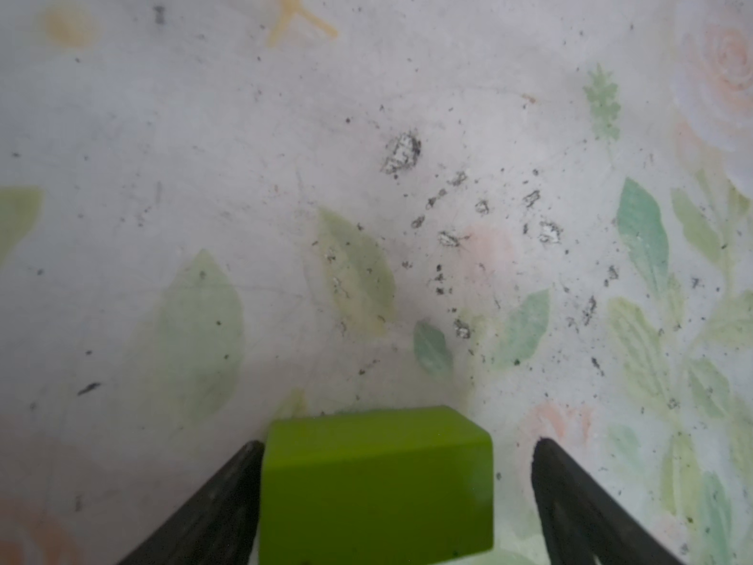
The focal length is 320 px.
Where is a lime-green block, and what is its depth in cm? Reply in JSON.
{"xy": [376, 486], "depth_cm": 7.8}
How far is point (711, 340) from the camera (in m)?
0.163
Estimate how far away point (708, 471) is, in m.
0.157
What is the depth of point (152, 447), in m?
0.091
